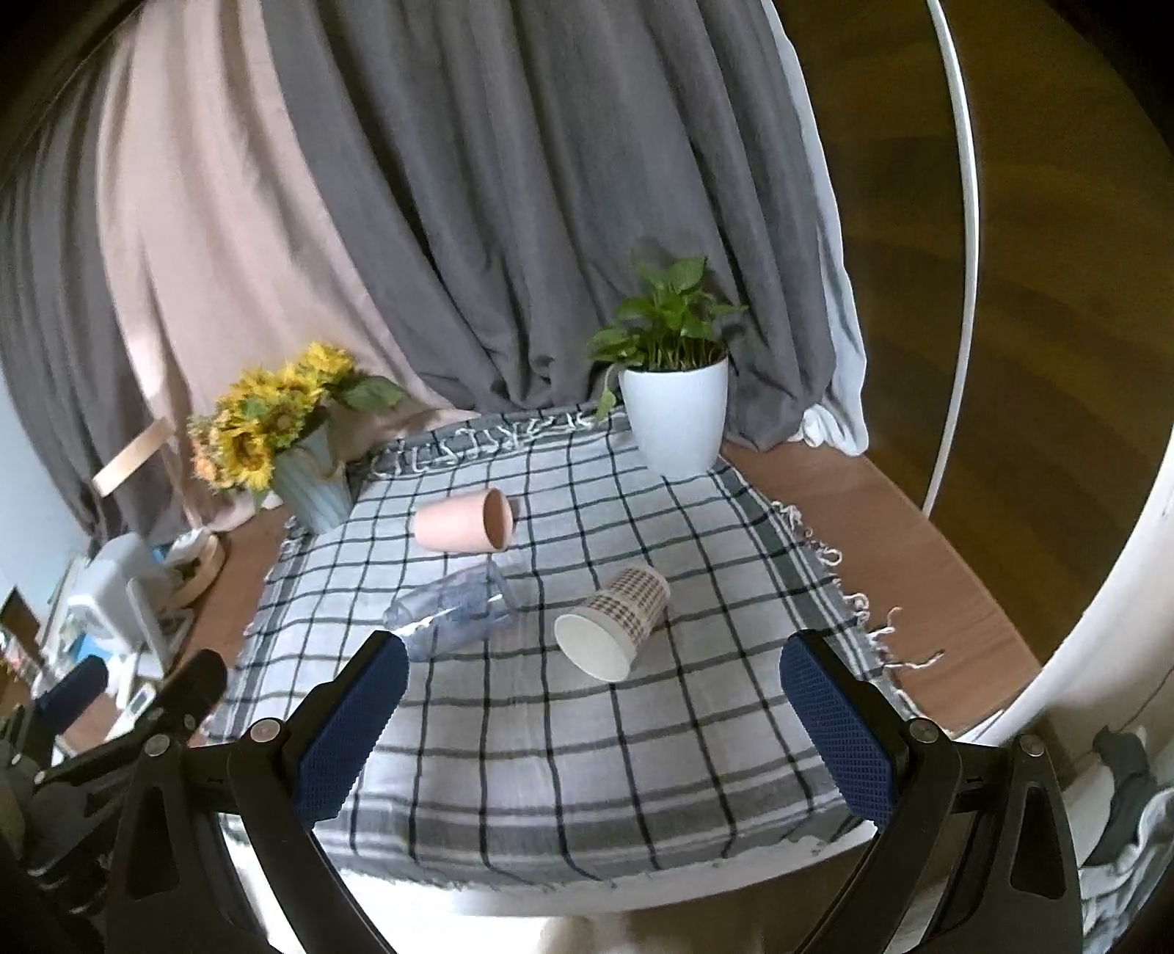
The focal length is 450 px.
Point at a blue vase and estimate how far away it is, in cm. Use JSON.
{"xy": [296, 454], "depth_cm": 52.5}
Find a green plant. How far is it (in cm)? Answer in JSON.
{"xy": [671, 328], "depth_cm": 45.9}
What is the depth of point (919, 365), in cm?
40.1
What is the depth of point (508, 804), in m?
0.282
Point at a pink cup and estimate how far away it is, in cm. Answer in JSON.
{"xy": [464, 530], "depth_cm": 49.0}
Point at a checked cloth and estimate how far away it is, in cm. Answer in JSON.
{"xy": [588, 771], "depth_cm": 29.9}
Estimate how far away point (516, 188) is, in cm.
45.7
